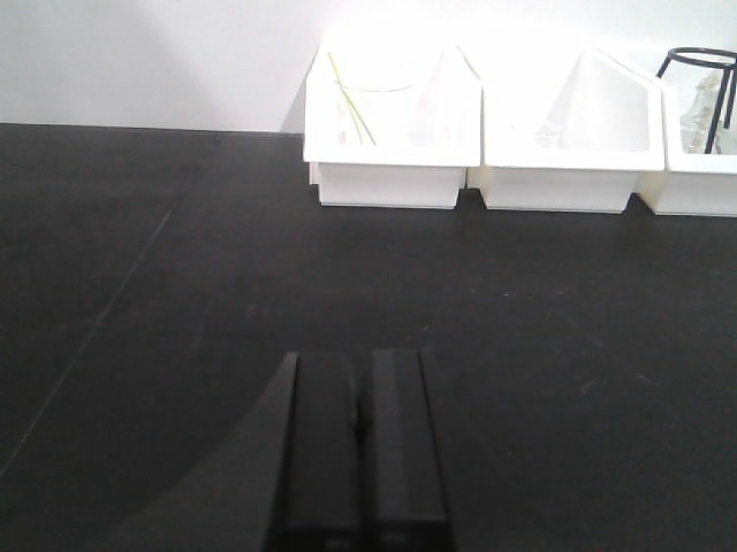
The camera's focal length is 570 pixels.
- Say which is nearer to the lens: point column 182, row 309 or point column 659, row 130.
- Point column 182, row 309 is closer.
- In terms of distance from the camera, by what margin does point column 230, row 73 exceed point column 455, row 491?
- Point column 230, row 73 is farther by 61.2 centimeters.
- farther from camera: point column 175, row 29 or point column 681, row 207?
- That's point column 175, row 29.
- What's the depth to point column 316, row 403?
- About 9.8 centimeters.
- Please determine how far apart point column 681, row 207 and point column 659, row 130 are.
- It comes to 8.0 centimeters.
